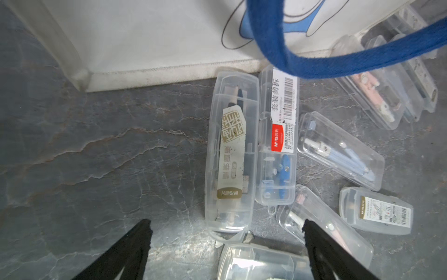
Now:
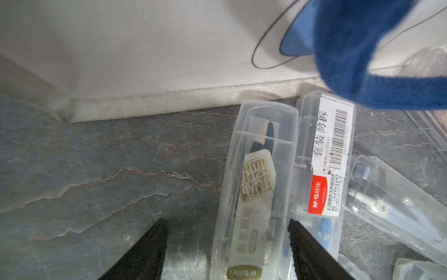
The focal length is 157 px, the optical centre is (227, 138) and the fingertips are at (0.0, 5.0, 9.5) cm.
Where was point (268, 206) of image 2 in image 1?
[243, 145]
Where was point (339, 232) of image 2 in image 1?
[295, 165]
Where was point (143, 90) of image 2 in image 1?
[143, 66]
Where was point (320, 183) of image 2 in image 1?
[278, 129]
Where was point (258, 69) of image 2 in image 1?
[227, 49]
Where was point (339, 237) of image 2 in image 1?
[296, 170]
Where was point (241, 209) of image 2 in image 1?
[223, 148]
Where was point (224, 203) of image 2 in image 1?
[211, 145]
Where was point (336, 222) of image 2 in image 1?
[292, 157]
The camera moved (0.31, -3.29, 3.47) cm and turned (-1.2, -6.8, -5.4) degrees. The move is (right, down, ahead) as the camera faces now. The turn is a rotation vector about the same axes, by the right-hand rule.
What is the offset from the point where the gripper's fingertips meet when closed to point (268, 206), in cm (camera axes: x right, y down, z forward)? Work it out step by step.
In image 1: (243, 145)
Lens distortion: small
Corrected for the turn = (243, 145) rotated by (1.2, 6.8, 5.4) degrees = (262, 144)
Shift in y = 144 - 206 = -62 px
Pixels from centre = 144 - 138 = 6 px
Depth = (focal length · move down - pixels from centre · move ahead) / shift = (157 · (-3.29) - 6 · 3.47) / (-62) = (-516.53 - 20.82) / (-62) = -537.35 / (-62) = 8.7 cm
Right of the camera ≈ 2.3 cm
Down from the camera ≈ 3.6 cm
From the fingertips = (right, down, depth) - fingertips = (2.3, 3.6, 8.7) - (0.0, 5.0, 9.5) = (2.3, -1.4, -0.8) cm
Between the fingers? maybe
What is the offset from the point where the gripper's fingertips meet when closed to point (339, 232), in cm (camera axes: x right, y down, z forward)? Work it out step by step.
In image 1: (295, 165)
Lens distortion: small
Corrected for the turn = (295, 165) rotated by (1.2, 6.8, 5.4) degrees = (315, 171)
Shift in y = 171 - 232 = -61 px
Pixels from centre = 171 - 138 = 33 px
Depth = (focal length · move down - pixels from centre · move ahead) / shift = (157 · (-3.29) - 33 · 3.47) / (-61) = (-516.53 - 114.51) / (-61) = -631.04 / (-61) = 10.3 cm
Right of the camera ≈ 7.3 cm
Down from the camera ≈ 5.8 cm
From the fingertips = (right, down, depth) - fingertips = (7.3, 5.8, 10.3) - (0.0, 5.0, 9.5) = (7.3, 0.8, 0.8) cm
Between the fingers? no
